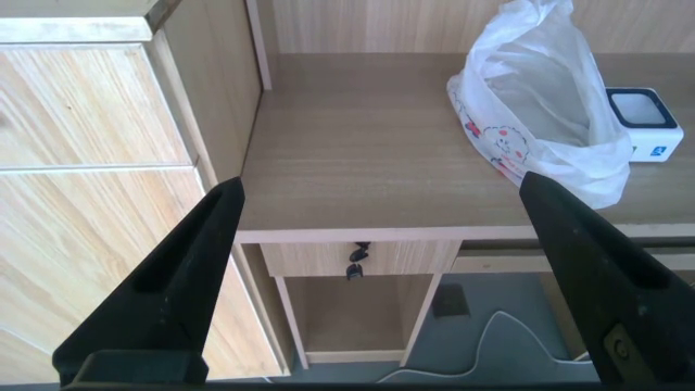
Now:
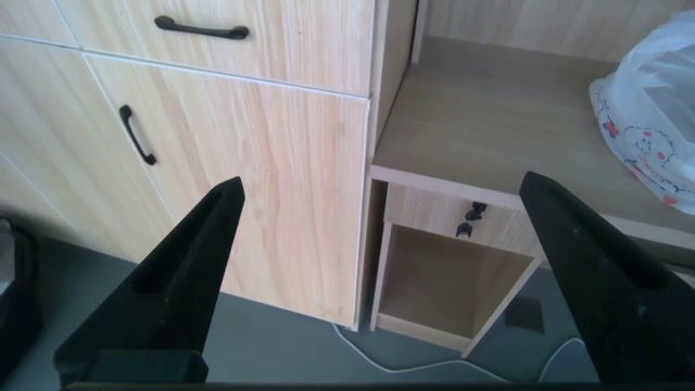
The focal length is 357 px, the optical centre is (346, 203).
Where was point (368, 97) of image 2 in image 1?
[193, 164]
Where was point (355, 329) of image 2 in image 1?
[287, 374]
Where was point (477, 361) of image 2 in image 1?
[415, 365]
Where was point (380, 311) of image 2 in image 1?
[307, 350]
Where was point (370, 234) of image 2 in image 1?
[264, 288]
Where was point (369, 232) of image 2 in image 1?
[262, 288]
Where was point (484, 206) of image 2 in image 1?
[367, 244]
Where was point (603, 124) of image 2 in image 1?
[465, 125]
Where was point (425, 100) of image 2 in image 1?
[284, 132]
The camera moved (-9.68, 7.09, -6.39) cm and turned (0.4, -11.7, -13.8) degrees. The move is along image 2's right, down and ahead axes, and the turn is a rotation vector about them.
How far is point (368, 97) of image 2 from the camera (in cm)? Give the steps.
In image 1: (193, 164)
Lens distortion: small
Without the rotation = (193, 164) rotated by (-0.4, 11.7, 13.8) degrees = (285, 144)
Disparity in x = 285 - 368 = -83 px
Pixels from centre = 285 - 346 = -61 px
Depth = (focal length * move right - pixels from centre * move ahead) / disparity = (357 * (-9.68) - (-61) * (-6.39)) / (-83) = (-3455.76 - 389.79) / (-83) = -3845.55 / (-83) = 46.3 cm
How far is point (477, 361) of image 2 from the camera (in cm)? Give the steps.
In image 1: (415, 365)
Lens distortion: small
Without the rotation = (415, 365) rotated by (-0.4, 11.7, 13.8) degrees = (450, 398)
Disparity in y = 398 - 361 = 37 px
Pixels from centre = 398 - 203 = 195 px
Depth = (focal length * move down - pixels from centre * move ahead) / disparity = (357 * 7.09 - 195 * (-6.39)) / 37 = (2531.13 - (-1246.05)) / 37 = 3777.18 / 37 = 102.1 cm
